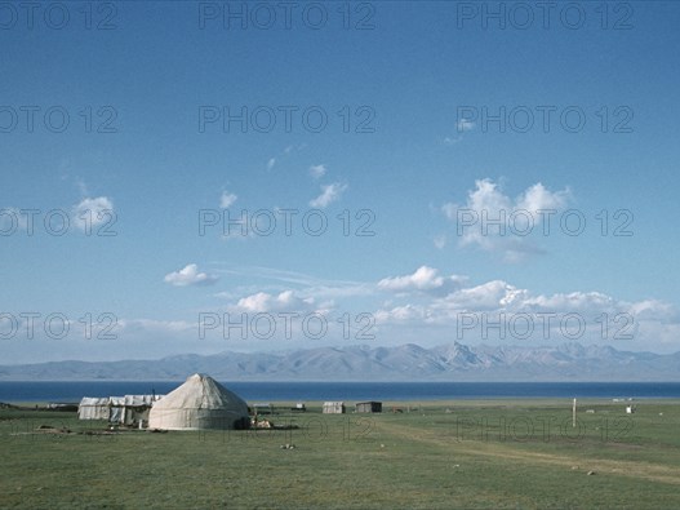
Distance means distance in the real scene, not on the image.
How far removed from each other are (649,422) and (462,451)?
28711 mm

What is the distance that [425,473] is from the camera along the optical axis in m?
25.3

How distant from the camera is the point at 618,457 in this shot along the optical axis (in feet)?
103

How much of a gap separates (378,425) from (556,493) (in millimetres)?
34077

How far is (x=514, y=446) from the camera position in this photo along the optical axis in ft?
121

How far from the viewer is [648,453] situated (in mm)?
32929

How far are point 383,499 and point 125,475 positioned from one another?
28.2 feet

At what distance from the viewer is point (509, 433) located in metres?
45.9

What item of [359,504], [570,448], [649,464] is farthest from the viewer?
[570,448]

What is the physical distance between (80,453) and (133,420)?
75.4ft

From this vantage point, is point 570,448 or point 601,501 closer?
point 601,501

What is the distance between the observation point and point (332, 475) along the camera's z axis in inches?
967

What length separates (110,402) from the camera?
66.8 metres

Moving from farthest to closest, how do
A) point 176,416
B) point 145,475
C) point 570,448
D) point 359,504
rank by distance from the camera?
point 176,416 → point 570,448 → point 145,475 → point 359,504

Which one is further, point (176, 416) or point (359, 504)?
point (176, 416)

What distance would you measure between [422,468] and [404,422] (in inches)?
1242

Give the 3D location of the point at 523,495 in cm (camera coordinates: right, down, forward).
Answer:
(476, 624, 2079)

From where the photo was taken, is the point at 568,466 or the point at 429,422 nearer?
the point at 568,466

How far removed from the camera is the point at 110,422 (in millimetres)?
53996

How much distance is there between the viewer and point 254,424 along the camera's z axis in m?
52.5

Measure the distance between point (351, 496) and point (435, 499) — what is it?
213 centimetres

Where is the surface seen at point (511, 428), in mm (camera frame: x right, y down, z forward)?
(11004, 11101, 51307)

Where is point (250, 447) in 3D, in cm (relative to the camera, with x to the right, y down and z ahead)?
(-400, 863, 3565)
